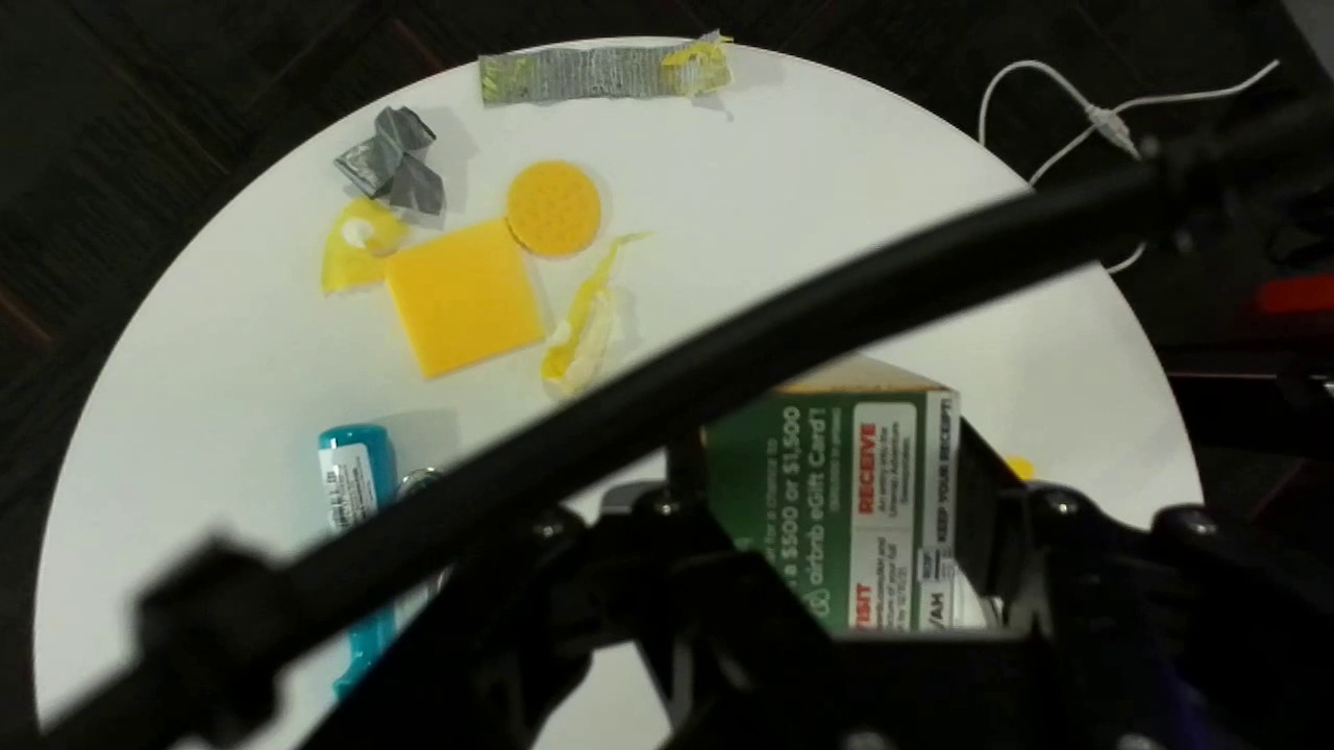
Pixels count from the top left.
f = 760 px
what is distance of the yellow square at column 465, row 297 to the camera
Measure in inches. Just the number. 14.9
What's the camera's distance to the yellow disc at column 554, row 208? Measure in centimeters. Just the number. 38.3
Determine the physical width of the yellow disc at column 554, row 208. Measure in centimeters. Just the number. 4.7
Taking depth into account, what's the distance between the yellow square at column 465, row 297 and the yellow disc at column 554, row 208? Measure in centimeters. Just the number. 6.3
